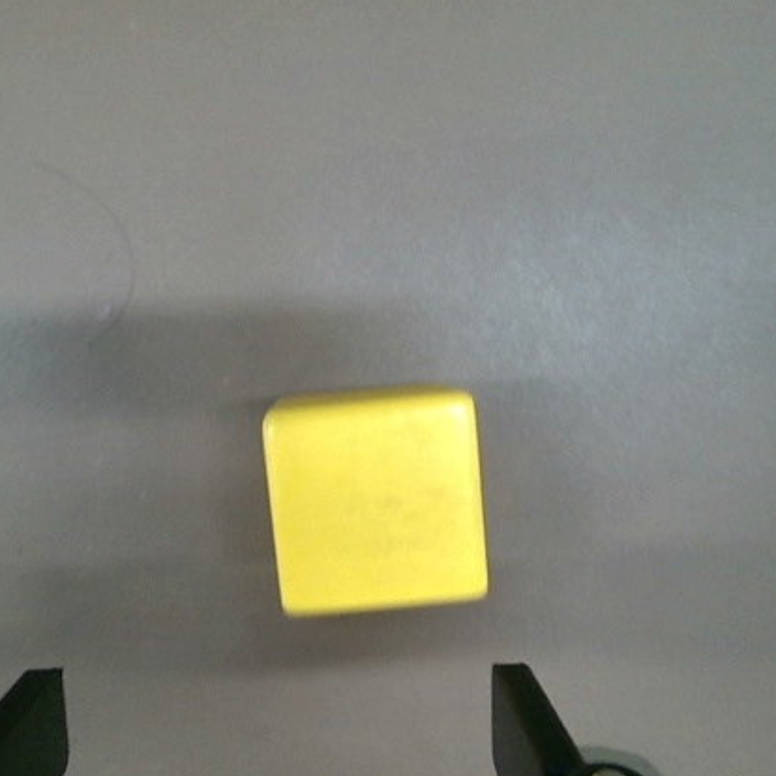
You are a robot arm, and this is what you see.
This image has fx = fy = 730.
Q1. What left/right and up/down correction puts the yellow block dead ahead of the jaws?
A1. Needs 2.1 cm to the right and 4.7 cm up to point at the yellow block.

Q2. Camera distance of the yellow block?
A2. The yellow block sits about 16.3 cm away.

